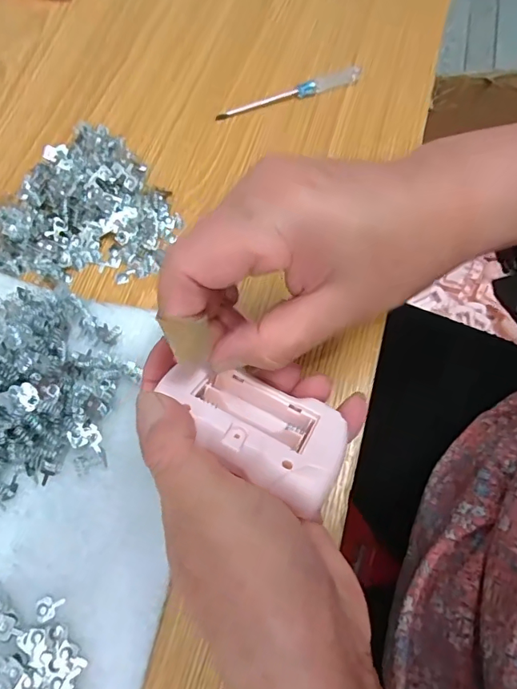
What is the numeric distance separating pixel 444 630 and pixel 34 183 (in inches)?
15.17

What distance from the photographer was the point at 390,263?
0.18 meters

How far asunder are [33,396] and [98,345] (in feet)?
0.16

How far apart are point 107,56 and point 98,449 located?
0.33 metres

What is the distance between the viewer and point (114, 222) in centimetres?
31.1

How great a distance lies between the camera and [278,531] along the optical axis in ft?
0.52

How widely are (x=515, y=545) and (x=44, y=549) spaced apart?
251 millimetres

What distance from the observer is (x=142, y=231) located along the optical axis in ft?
1.03

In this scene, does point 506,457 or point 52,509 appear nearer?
point 52,509

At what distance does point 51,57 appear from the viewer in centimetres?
38.9

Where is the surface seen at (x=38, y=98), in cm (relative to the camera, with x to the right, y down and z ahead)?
(-17.5, -19.4, 36.7)

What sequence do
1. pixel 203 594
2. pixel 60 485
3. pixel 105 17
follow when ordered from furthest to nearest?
1. pixel 105 17
2. pixel 60 485
3. pixel 203 594

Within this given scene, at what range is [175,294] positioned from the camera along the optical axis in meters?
0.17

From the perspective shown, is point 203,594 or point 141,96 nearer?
point 203,594

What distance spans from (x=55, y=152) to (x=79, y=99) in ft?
0.24

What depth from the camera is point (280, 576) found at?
14.9 centimetres

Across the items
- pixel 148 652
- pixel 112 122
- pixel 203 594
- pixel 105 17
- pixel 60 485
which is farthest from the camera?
pixel 105 17

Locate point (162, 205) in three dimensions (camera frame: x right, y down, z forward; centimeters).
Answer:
(-6.7, -9.6, 32.6)

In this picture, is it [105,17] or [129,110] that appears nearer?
[129,110]

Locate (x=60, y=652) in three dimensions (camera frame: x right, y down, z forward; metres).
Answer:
(-0.092, 0.142, 0.216)

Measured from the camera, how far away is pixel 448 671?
0.910ft

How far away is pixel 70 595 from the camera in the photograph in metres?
0.23

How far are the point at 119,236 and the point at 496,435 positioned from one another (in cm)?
31.1
